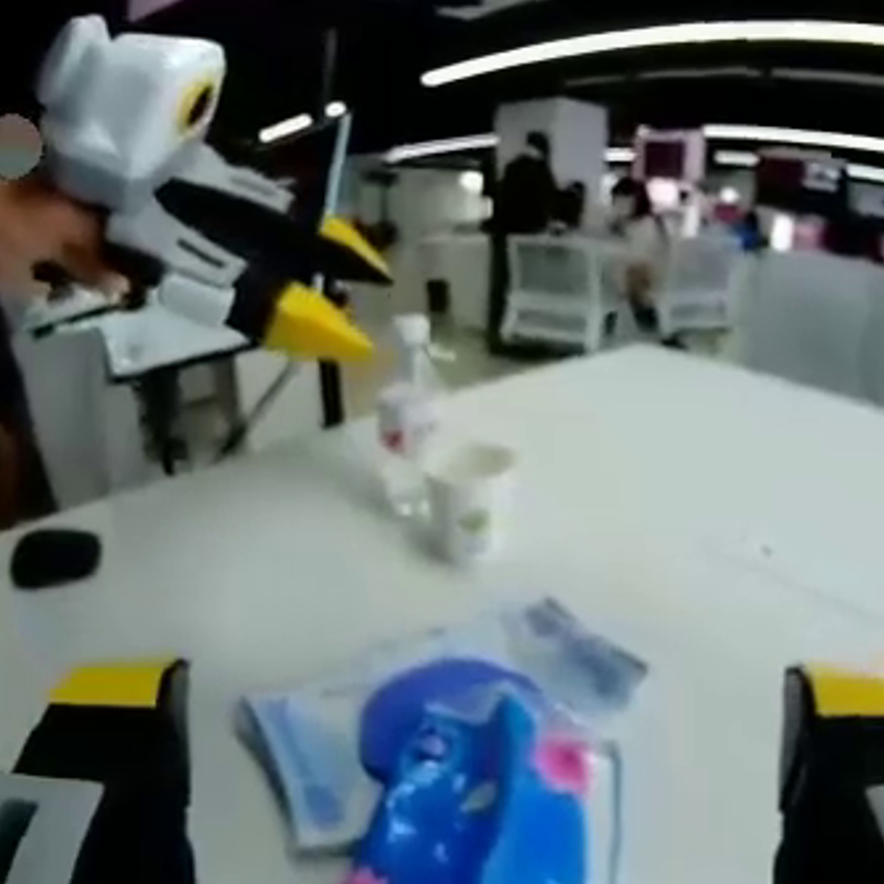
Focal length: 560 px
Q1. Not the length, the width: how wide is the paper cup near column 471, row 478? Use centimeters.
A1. I'd say 6.2 centimeters.

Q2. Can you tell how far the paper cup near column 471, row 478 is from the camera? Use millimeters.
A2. That's 443 millimeters.

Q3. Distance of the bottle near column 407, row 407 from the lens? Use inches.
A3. The camera is 18.5 inches from the bottle near column 407, row 407.

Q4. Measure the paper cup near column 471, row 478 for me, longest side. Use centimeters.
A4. Somewhere around 9.6 centimeters.

